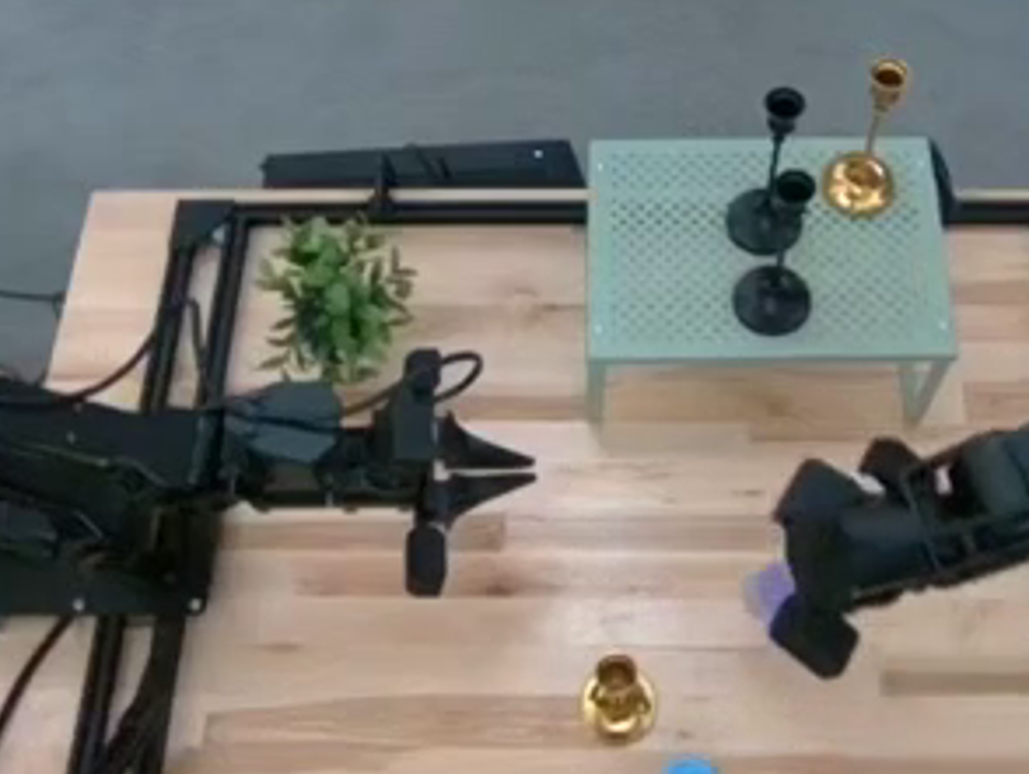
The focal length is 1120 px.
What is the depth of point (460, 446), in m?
0.832
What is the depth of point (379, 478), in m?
0.776
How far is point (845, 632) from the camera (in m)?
0.800
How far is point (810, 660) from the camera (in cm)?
79.7
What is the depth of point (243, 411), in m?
0.744
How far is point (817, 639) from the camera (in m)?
0.790
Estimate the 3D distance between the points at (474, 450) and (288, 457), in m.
0.147
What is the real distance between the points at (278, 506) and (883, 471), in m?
0.453
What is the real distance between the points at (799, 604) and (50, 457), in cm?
53.6
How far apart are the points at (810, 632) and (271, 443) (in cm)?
39.3
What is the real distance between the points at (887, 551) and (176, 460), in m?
0.497
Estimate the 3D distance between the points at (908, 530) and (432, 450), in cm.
35.4
